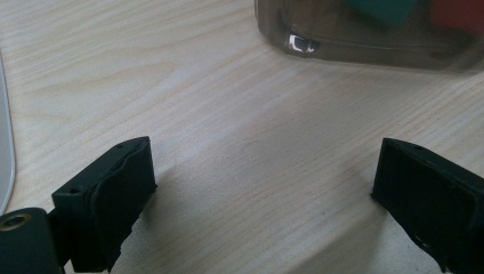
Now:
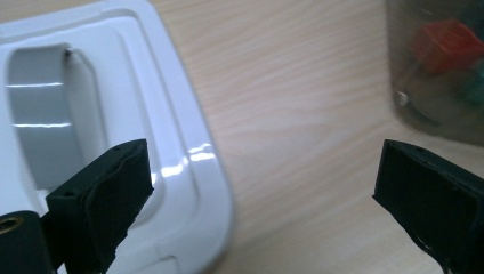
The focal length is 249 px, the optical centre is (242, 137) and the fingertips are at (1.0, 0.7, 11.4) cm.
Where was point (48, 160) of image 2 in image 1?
out of view
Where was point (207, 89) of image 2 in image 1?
[17, 38]
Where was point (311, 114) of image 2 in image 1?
[153, 52]
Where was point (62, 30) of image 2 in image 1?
out of view
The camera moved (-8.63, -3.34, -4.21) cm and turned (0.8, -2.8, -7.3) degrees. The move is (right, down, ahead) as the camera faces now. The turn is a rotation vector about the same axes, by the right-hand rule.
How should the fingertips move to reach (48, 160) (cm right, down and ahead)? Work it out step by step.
In image 1: out of view, so can't triangulate
Depth by eye ≈ 12.2 cm
Right of the camera = (x − centre x) × depth ÷ focal length = (48 − 242) × 12.2 ÷ 249 = -9.5 cm
Down from the camera = (y − centre y) × depth ÷ focal length = (160 − 137) × 12.2 ÷ 249 = 1.1 cm
From the fingertips = (right, down, depth) − fingertips = (-9.5, 1.1, 12.2) − (1.0, 0.7, 11.4) = (-10.5, 0.4, 0.8) cm
Between the fingers? no
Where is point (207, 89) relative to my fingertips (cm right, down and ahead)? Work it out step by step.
In image 1: (17, 38)
Lens distortion: small
With the camera's turn undone = (17, 38) rotated by (-0.8, 2.8, 7.3) degrees = (53, 20)
Parallax in x = 53 − 207 = -154 px
Pixels from centre = 53 − 242 = -189 px
Depth = (focal length × move right − pixels from centre × move ahead) ÷ parallax = (249 × (-8.63) − (-189) × (-4.21)) ÷ (-154) = (-2148.87 − 795.69) ÷ (-154) = -2944.56 ÷ (-154) = 19.1 cm
Right of the camera = (x − centre x) × depth ÷ focal length = (207 − 242) × 19.1 ÷ 249 = -2.7 cm
Down from the camera = (y − centre y) × depth ÷ focal length = (89 − 137) × 19.1 ÷ 249 = -3.7 cm
From the fingertips = (right, down, depth) − fingertips = (-2.7, -3.7, 19.1) − (1.0, 0.7, 11.4) = (-3.7, -4.4, 7.7) cm
Between the fingers? no
